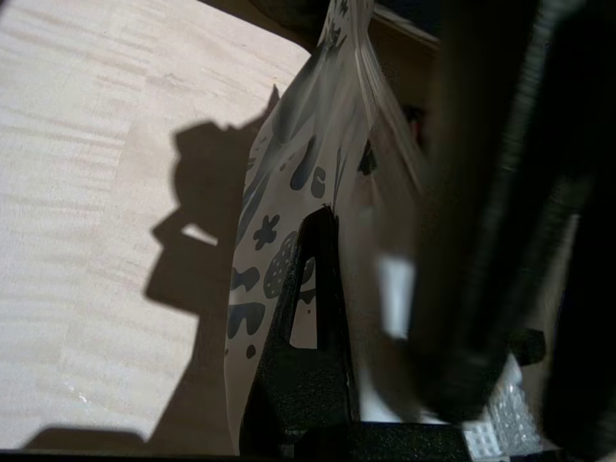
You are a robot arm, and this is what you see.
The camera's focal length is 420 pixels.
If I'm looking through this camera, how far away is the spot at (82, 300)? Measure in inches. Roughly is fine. 7 inches
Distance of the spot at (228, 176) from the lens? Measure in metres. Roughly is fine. 0.25 metres
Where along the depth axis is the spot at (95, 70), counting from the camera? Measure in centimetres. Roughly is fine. 25 centimetres
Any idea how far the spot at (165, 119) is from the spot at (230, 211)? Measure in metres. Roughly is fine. 0.07 metres
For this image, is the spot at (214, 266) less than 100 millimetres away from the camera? no
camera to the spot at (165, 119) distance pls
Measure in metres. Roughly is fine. 0.25 metres
